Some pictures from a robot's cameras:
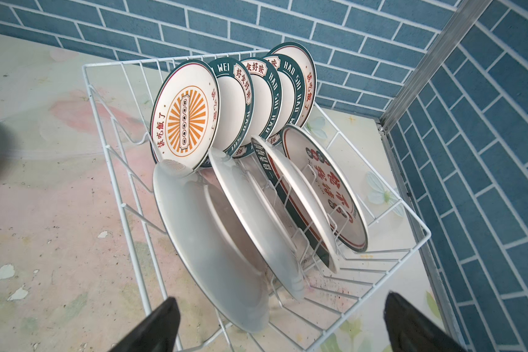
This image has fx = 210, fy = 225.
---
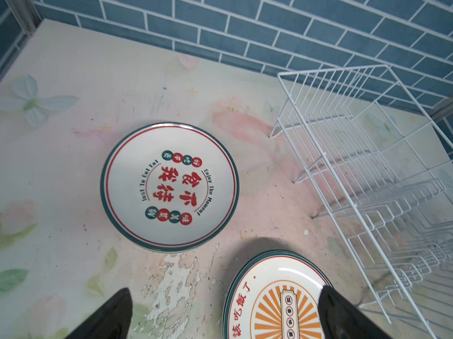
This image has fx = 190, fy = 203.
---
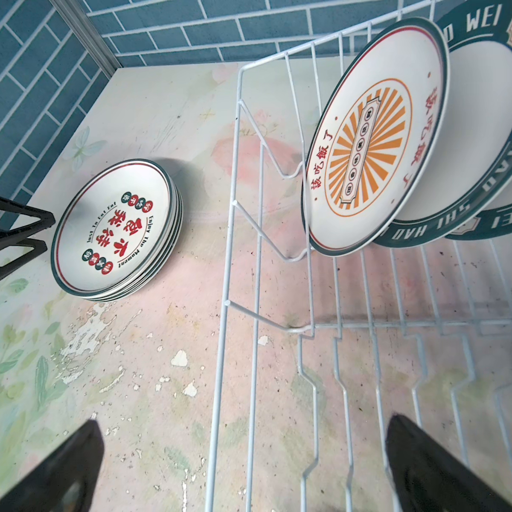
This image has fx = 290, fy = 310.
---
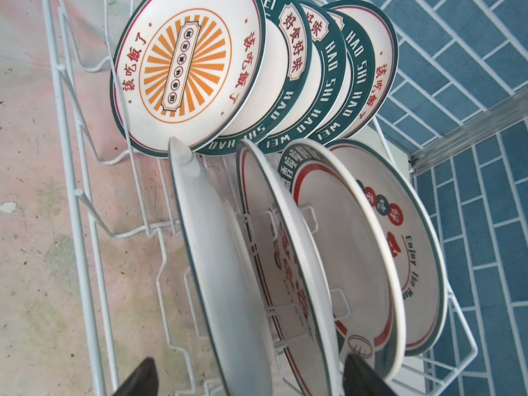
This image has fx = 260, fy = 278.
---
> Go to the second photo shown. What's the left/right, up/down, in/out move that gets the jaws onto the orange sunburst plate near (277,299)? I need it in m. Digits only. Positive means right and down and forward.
(0.09, 0.20, 0.13)
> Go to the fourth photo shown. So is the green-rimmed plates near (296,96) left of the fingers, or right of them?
right
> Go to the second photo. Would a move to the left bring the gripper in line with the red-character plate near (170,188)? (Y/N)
Y
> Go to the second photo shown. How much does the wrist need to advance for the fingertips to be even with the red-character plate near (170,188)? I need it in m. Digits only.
0.21
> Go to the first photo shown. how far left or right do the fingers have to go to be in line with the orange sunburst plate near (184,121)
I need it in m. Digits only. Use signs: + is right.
-0.16
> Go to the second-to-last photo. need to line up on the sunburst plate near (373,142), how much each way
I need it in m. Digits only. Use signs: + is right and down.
(0.12, -0.07)
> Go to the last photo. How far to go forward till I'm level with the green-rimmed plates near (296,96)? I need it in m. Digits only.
0.21
